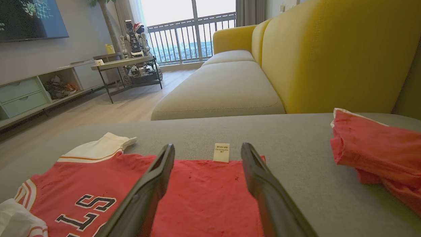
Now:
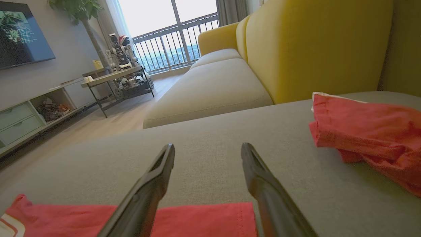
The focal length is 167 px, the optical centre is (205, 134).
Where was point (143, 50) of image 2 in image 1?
[157, 41]
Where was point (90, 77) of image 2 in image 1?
[101, 60]
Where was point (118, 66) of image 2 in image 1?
[130, 53]
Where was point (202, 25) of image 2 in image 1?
[218, 23]
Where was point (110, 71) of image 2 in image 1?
[121, 57]
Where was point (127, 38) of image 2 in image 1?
[142, 26]
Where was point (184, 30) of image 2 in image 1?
[199, 26]
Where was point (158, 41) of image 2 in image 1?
[173, 33]
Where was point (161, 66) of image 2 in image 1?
[172, 59]
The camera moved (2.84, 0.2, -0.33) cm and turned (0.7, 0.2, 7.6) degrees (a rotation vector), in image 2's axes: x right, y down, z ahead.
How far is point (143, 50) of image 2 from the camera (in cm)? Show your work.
In image 1: (157, 41)
Lens distortion: small
Corrected for the turn = (157, 41) rotated by (-0.7, -0.2, -7.6) degrees = (145, 51)
Parallax in x = 145 − 143 = 2 px, too small to triangulate
Depth ≈ 397.0 cm
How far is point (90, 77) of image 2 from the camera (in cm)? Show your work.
In image 1: (101, 60)
Lens distortion: small
Corrected for the turn = (101, 60) rotated by (-0.7, -0.2, -7.6) degrees = (92, 77)
Parallax in x = 92 − 90 = 2 px, too small to triangulate
Depth ≈ 203.2 cm
